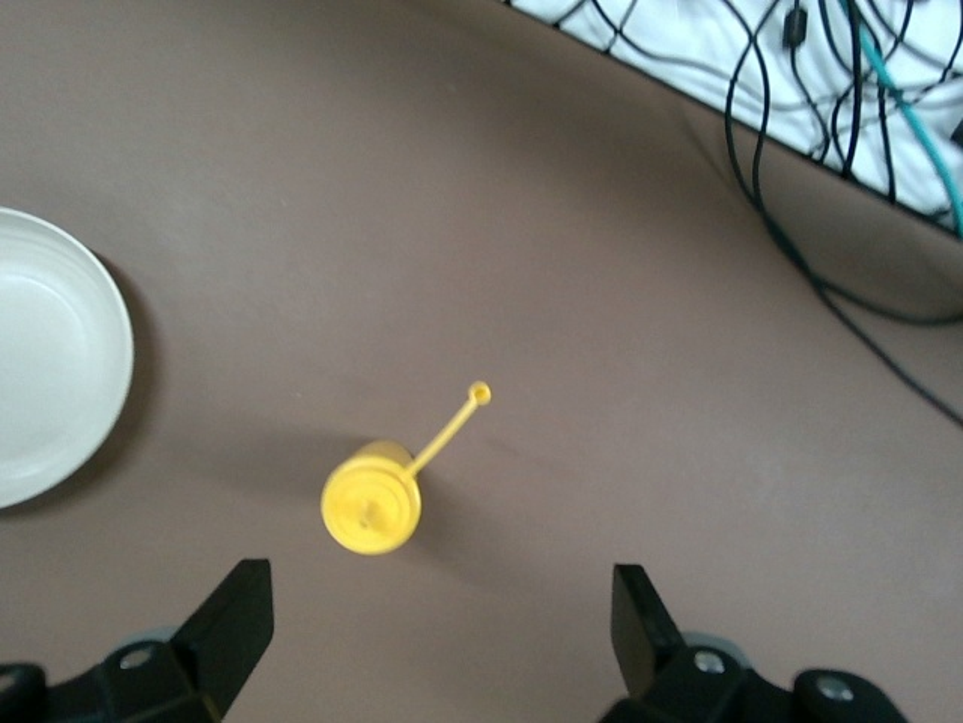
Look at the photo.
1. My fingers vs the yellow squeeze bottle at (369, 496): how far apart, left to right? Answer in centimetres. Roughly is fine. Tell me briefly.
4cm left, roughly.
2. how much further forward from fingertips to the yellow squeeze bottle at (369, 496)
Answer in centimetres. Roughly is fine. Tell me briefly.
11cm.
